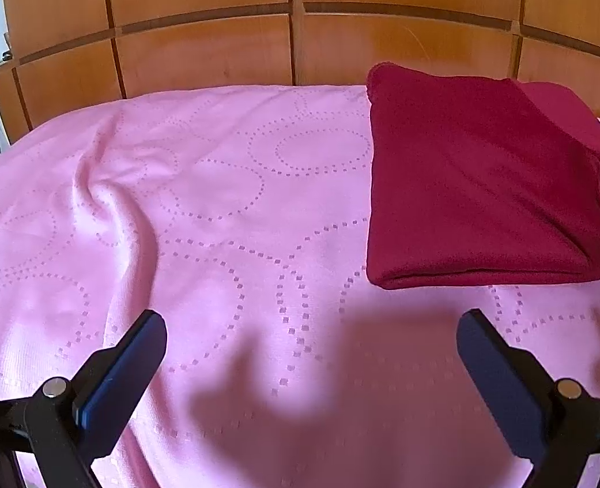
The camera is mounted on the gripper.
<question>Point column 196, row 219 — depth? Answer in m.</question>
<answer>Approximately 0.280 metres.</answer>
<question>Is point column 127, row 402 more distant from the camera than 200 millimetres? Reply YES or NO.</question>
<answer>NO.</answer>
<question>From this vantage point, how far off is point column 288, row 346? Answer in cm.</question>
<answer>Approximately 20.0 centimetres.</answer>
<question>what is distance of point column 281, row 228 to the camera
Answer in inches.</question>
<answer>Approximately 10.7 inches.</answer>
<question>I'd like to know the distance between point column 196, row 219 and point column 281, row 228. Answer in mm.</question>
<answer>Approximately 71 millimetres.</answer>
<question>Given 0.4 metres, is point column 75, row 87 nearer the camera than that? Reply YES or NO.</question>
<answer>NO.</answer>
